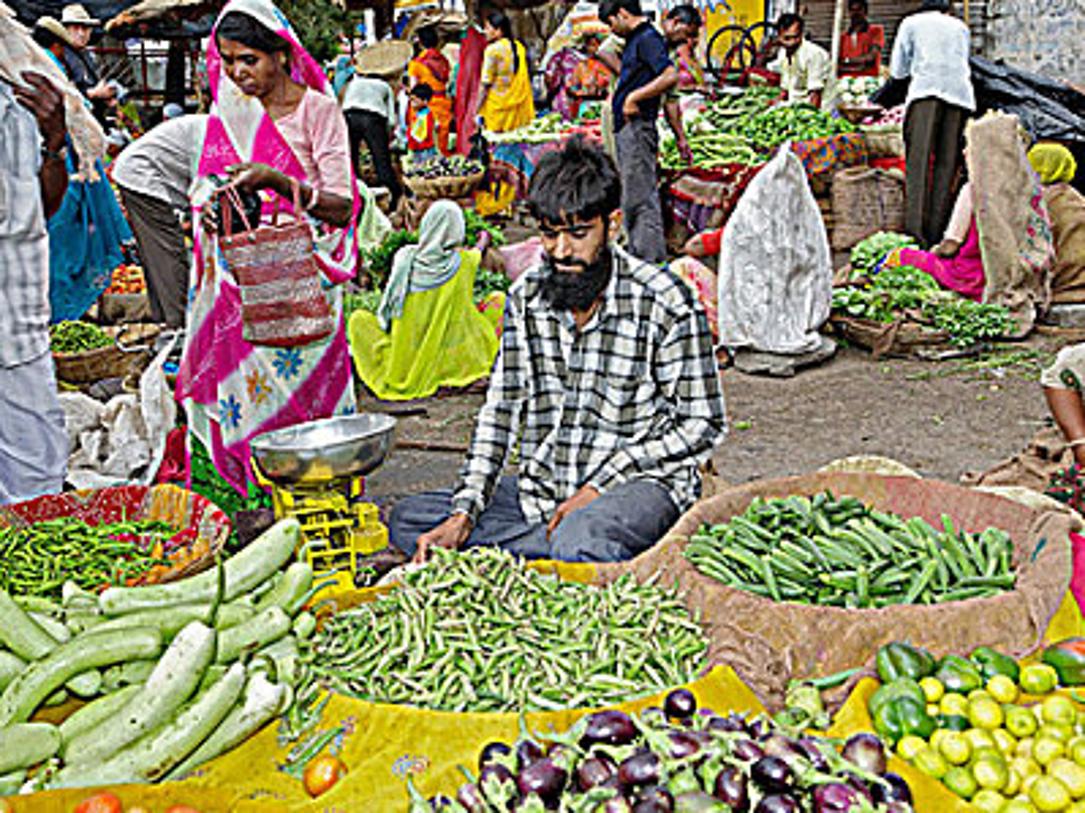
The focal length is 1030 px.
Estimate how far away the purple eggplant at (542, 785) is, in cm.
168.2
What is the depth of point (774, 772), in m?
1.62
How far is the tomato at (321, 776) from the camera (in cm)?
194.4
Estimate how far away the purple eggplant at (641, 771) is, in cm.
166.0
